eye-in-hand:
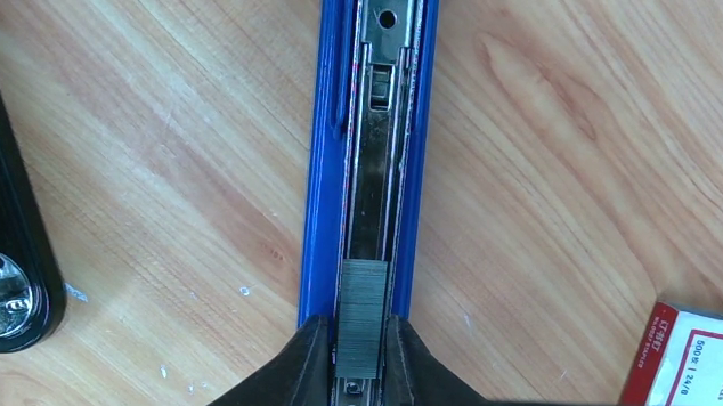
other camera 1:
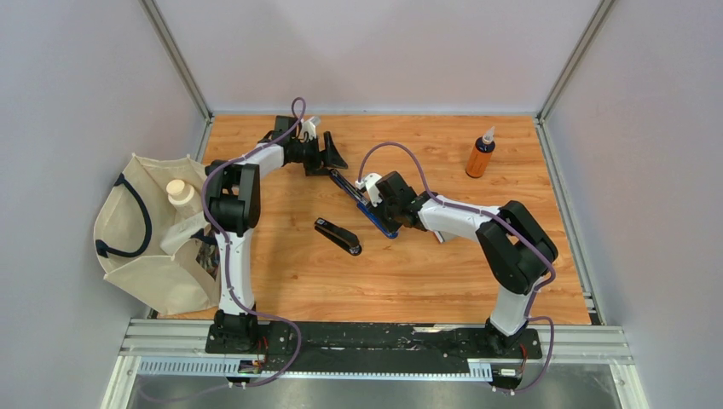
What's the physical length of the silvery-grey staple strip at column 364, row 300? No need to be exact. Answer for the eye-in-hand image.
~0.03 m
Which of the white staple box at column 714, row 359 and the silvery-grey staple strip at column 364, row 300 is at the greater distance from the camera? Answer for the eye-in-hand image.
The white staple box
